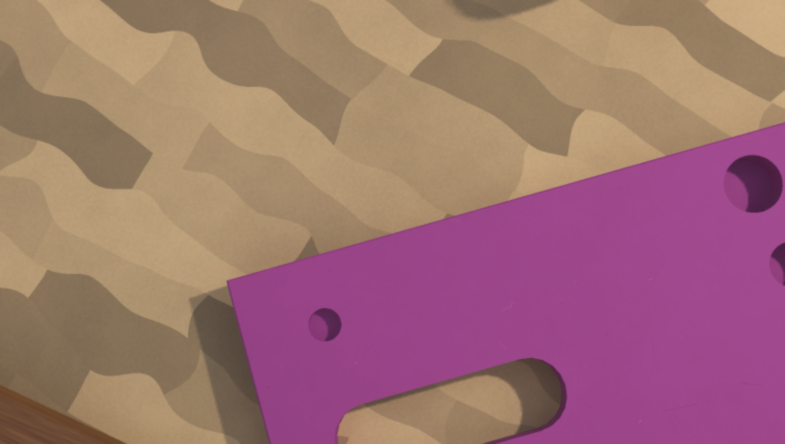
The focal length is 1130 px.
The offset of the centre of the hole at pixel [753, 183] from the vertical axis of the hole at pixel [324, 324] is 12.4 cm.
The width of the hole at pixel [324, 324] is 0.9 cm.
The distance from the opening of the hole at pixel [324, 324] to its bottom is 0.4 cm.
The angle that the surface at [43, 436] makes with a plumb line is 90 degrees.
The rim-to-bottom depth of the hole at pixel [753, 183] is 0.9 cm.
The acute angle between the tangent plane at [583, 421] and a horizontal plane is 0 degrees.
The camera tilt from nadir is 7 degrees.
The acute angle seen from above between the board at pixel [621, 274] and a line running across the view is 16 degrees.
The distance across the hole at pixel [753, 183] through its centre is 1.6 cm.
